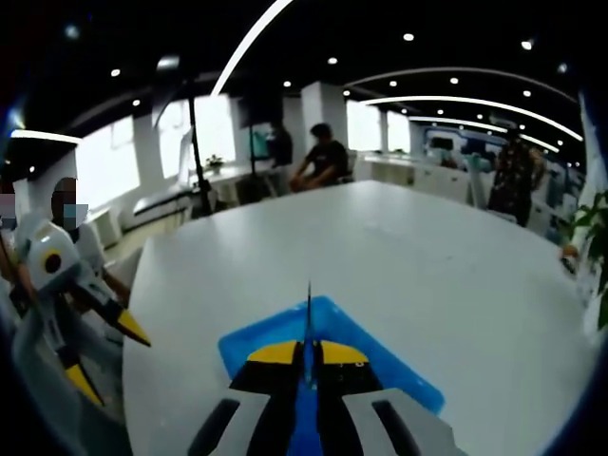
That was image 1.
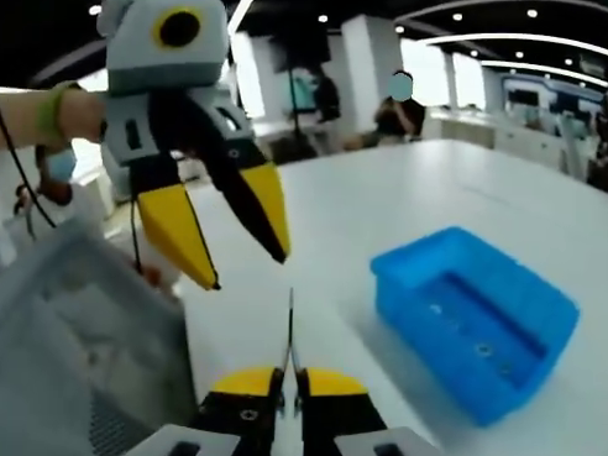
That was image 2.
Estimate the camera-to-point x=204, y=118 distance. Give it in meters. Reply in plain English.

About 0.13 m from the camera.

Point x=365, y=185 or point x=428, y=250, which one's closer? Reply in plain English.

Point x=428, y=250 sits closer.

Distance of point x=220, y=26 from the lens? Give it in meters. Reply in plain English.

It's 0.11 m away.

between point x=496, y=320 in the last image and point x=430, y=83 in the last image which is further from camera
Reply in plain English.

Point x=430, y=83 in the last image, I'd say.

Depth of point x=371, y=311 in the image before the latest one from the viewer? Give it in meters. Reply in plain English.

Point x=371, y=311 in the image before the latest one sits about 0.26 m away.

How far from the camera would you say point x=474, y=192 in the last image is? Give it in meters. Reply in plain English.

About 0.46 m.

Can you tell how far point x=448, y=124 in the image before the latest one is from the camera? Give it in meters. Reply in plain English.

It's roughly 3.89 m from the lens.

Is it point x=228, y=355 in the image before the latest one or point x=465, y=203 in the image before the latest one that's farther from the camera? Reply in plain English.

Point x=465, y=203 in the image before the latest one is further away.

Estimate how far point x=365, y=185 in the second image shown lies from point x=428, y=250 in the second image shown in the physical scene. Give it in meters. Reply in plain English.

Around 0.34 m, point to point.

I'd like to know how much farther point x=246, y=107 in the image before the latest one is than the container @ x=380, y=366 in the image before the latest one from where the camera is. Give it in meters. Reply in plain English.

1.37 m.

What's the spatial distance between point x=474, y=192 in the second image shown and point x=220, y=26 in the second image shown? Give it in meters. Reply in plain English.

That's roughly 0.54 m.

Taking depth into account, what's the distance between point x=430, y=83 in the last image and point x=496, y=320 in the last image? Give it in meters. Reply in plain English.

5.59 m or so.

